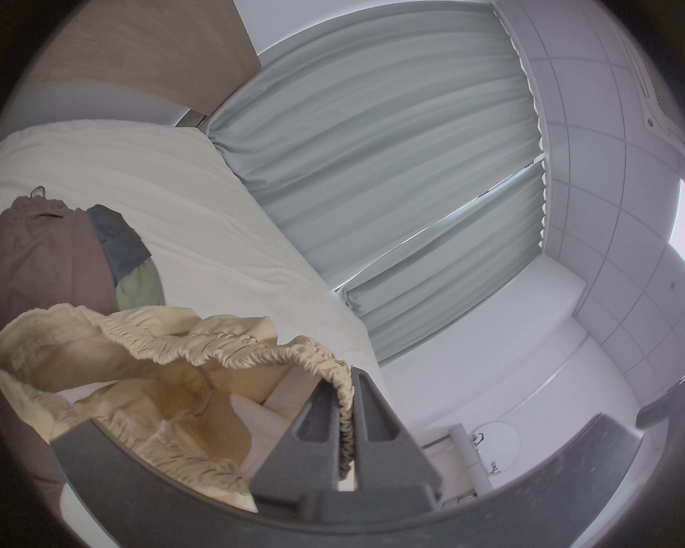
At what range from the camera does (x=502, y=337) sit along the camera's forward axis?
5.318 ft

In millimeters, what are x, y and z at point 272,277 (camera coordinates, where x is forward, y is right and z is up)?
(712, -277, -13)

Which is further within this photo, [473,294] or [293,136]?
[473,294]

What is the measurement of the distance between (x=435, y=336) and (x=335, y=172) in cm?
207.3

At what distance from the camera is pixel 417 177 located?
1.097 meters

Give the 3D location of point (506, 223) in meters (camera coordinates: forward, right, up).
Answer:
(1.397, 1.603, 0.497)

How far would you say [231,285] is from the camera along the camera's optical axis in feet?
1.544

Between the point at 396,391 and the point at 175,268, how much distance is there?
2.317 meters

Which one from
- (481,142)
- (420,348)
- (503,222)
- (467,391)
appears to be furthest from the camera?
(420,348)

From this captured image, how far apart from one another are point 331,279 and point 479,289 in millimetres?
1682

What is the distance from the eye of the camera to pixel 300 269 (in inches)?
41.94

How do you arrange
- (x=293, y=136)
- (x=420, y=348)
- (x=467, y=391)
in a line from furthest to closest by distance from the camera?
(x=420, y=348), (x=467, y=391), (x=293, y=136)

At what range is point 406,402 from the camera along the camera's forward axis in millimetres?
1780

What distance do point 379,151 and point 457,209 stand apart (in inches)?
30.60

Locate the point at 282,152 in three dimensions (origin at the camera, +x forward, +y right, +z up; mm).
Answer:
(898, -338, 683)

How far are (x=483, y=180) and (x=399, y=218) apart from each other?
81.7cm

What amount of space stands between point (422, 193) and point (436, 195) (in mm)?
126

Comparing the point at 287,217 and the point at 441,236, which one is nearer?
the point at 287,217

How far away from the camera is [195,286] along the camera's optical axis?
0.352 meters

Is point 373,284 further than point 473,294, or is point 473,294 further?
point 473,294

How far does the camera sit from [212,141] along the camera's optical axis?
75.2 centimetres

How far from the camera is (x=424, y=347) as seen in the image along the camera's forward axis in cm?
204.4

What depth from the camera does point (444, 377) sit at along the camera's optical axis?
5.713 feet
